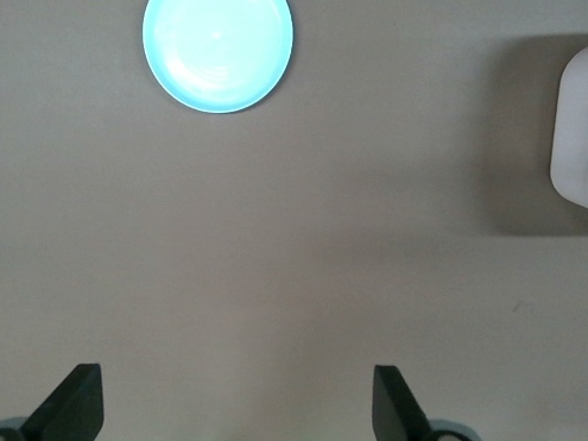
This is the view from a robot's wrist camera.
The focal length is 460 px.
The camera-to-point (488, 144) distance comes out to 61.4 centimeters.
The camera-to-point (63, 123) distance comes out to 59.0 centimeters.
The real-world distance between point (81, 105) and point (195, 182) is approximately 18.0 centimeters.
